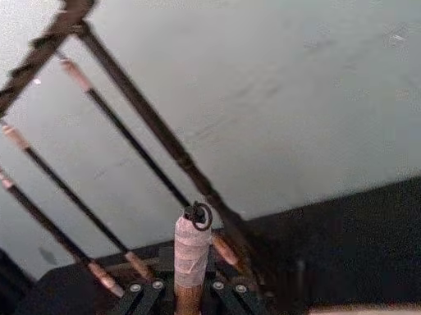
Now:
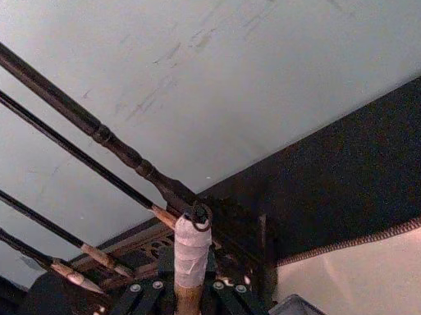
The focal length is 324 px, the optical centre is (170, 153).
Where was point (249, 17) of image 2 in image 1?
[324, 76]
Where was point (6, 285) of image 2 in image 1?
[17, 272]
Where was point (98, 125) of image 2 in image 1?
[183, 152]
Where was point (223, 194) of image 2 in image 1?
[258, 231]
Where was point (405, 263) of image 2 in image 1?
out of view
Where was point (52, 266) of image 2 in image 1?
[89, 265]
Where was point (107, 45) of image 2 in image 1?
[183, 74]
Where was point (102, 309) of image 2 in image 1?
out of view
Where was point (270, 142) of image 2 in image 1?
[315, 191]
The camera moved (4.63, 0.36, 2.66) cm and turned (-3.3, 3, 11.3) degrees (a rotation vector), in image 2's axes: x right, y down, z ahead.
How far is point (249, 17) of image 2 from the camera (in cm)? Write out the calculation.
In image 1: (324, 76)
Lens distortion: small
Corrected for the turn = (324, 76) rotated by (3.3, -3, -11.3) degrees = (287, 31)
Disparity in x = 287 - 249 = 38 px
Pixels from centre = 287 - 170 = 117 px
Depth = (focal length × move right - pixels from centre × move ahead) / disparity = (324 × 4.63 - 117 × 2.66) / 38 = (1500.12 - 311.22) / 38 = 1188.9 / 38 = 31.3 cm
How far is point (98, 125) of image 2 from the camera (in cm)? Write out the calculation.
In image 1: (183, 152)
Lens distortion: small
Corrected for the turn = (183, 152) rotated by (3.3, -3, -11.3) degrees = (164, 133)
Disparity in x = 164 - 98 = 66 px
Pixels from centre = 164 - 170 = -6 px
Depth = (focal length × move right - pixels from centre × move ahead) / disparity = (324 × 4.63 - (-6) × 2.66) / 66 = (1500.12 - (-15.96)) / 66 = 1516.08 / 66 = 23.0 cm
